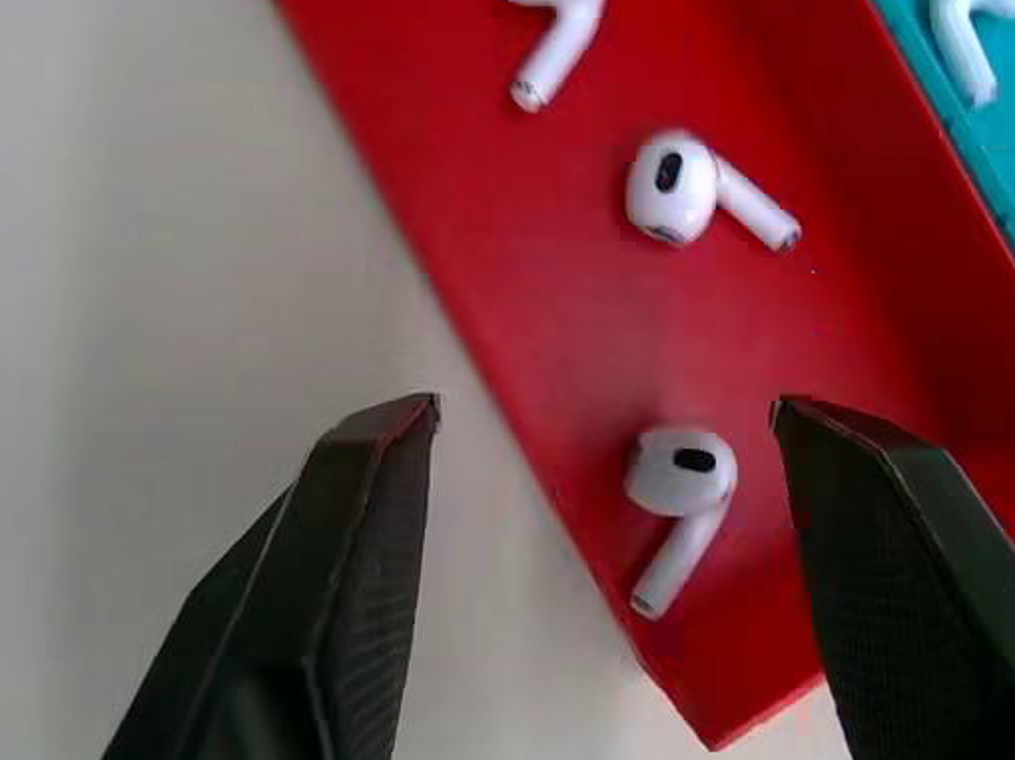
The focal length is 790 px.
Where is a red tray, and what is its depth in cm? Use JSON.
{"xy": [744, 38], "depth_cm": 18.5}
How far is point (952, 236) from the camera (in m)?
0.166
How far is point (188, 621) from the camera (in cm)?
6.3
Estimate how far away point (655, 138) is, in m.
0.173
